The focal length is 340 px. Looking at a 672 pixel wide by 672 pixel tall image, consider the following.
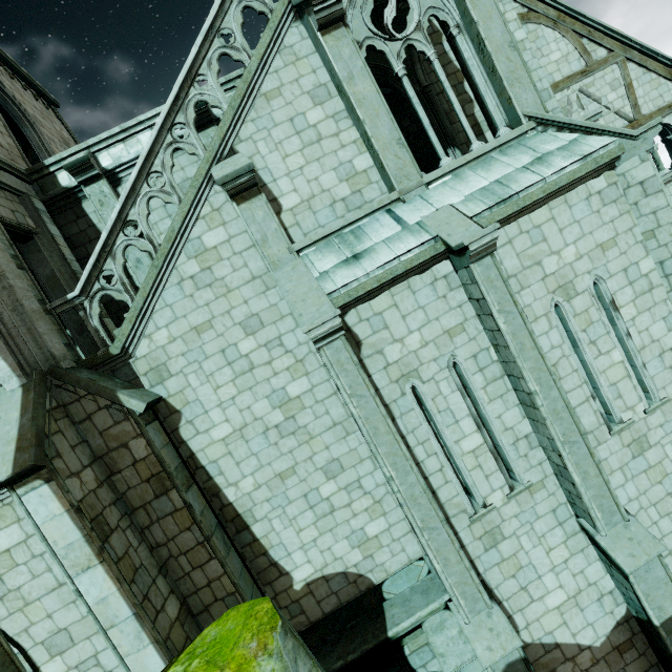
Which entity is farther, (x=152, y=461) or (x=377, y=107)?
(x=377, y=107)

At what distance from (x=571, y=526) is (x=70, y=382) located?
403 inches

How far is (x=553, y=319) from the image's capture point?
22.4 feet

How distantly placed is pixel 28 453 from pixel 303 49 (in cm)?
907

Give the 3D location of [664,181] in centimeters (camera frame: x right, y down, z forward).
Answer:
(1120, -529, 1147)

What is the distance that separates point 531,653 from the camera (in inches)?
264

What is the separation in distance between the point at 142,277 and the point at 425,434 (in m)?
8.24

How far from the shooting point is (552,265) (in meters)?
6.79

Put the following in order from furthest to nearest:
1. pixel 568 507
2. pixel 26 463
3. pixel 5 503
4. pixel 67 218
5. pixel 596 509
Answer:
pixel 67 218, pixel 568 507, pixel 596 509, pixel 5 503, pixel 26 463

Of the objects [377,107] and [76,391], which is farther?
[377,107]

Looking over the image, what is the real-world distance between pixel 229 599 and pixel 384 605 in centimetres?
325

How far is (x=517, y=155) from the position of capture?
7.03m

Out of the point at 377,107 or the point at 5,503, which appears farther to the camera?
the point at 377,107

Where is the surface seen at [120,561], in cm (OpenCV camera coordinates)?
(-358, 374, 558)

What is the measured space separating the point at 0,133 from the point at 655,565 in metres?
18.1

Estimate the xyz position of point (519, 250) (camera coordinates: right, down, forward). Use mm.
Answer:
(3664, -1711, 6719)

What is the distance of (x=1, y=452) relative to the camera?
5191mm

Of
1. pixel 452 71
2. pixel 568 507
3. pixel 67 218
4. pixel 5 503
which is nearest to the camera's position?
pixel 5 503

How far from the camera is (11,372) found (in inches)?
229

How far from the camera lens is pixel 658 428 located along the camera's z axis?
712 cm

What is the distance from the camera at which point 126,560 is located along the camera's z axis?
5711mm

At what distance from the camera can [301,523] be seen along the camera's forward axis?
7430 millimetres

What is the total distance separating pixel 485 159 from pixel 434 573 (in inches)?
356
